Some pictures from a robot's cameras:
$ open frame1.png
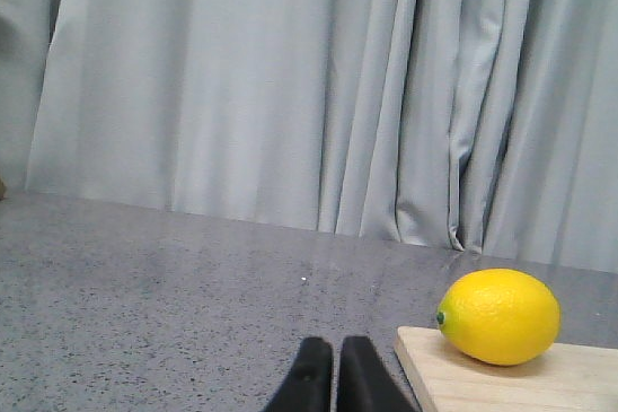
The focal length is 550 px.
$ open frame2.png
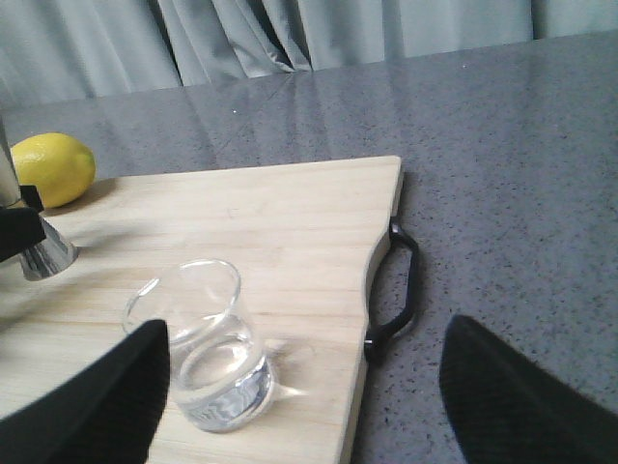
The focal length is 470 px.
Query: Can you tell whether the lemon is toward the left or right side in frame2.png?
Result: left
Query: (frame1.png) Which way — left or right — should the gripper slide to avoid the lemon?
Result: left
